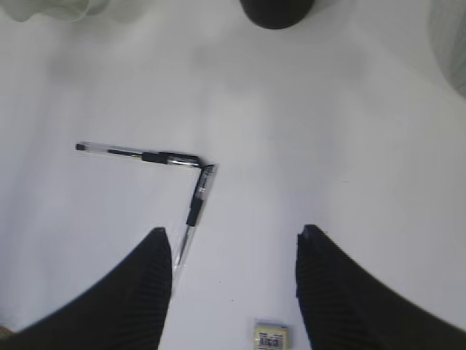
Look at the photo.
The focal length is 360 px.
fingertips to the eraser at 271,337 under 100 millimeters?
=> no
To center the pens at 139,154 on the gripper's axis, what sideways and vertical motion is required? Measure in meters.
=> It's 0.098 meters left and 0.086 meters down in the gripper's frame.
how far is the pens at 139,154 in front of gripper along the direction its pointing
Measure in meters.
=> Close to 0.270 meters.
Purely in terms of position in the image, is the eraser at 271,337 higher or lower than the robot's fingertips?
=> In the image, the eraser at 271,337 appears lower than the robot's fingertips.
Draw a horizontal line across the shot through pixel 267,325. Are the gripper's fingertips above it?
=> Yes.
